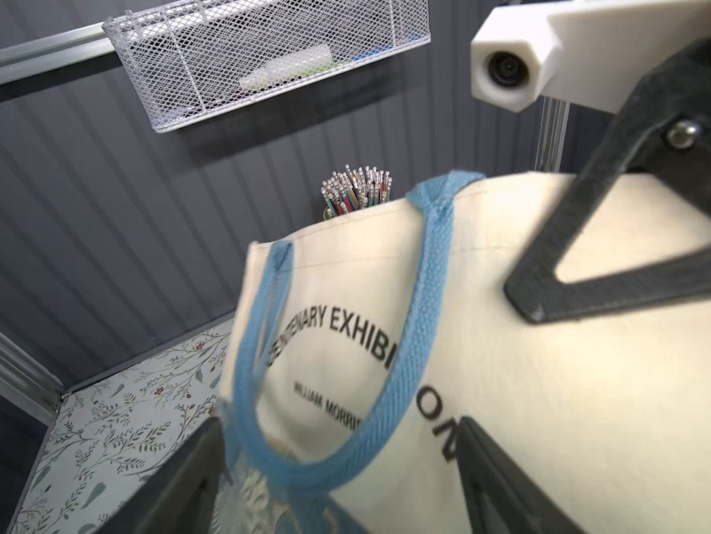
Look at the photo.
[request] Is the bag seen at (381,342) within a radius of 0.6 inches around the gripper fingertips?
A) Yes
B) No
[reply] B)
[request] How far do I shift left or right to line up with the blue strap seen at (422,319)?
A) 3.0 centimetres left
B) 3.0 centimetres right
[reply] B)
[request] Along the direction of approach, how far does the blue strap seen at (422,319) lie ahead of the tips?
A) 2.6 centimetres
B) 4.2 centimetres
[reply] A)
